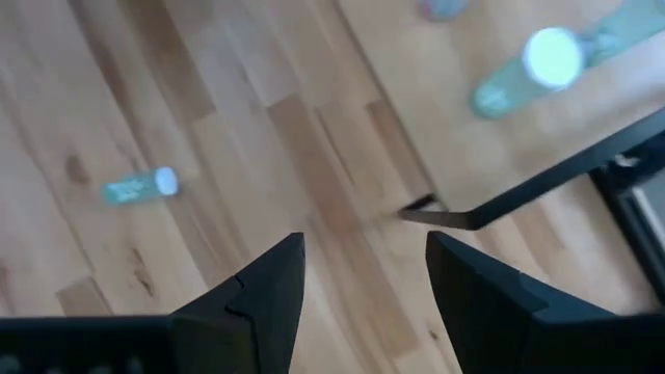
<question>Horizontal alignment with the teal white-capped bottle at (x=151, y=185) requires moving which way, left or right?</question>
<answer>left</answer>
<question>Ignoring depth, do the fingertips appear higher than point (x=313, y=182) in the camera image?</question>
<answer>no</answer>
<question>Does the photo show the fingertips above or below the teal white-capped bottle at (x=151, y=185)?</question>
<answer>below</answer>
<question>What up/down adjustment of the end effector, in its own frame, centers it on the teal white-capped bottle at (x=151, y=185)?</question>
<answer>down by 5.4 centimeters</answer>
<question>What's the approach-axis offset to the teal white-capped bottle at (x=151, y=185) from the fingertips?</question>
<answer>20.4 centimeters</answer>
